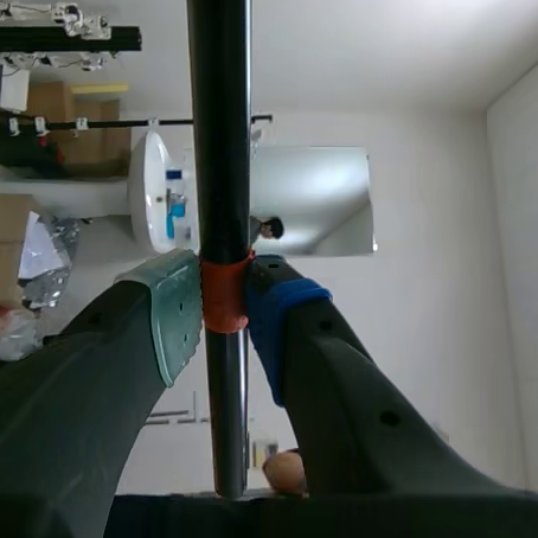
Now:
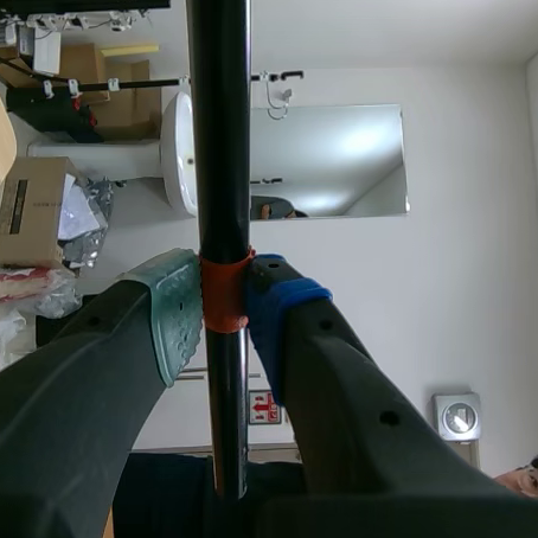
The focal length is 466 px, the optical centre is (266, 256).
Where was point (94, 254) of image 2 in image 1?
[56, 293]
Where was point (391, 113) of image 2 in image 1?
[358, 155]
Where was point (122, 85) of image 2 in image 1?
[91, 125]
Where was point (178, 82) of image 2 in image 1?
[147, 123]
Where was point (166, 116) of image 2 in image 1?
[135, 155]
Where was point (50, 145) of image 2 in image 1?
[14, 181]
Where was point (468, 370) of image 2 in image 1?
[437, 409]
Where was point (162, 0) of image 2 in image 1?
[134, 43]
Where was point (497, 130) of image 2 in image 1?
[458, 173]
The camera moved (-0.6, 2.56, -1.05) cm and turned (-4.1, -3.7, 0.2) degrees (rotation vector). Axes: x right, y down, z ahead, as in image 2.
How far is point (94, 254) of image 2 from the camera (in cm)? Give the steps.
In image 1: (56, 293)
Lens distortion: small
Without the rotation = (56, 293) rotated by (4.1, 3.7, -0.2) degrees = (92, 260)
Disparity in y = 260 - 254 = 6 px, too small to triangulate
Estimated depth ≈ 200.0 cm
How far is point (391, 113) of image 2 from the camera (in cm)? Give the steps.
In image 1: (358, 155)
Lens distortion: small
Without the rotation = (358, 155) rotated by (4.1, 3.7, -0.2) degrees = (391, 117)
Disparity in y = 117 - 113 = 4 px, too small to triangulate
Estimated depth ≈ 243.2 cm
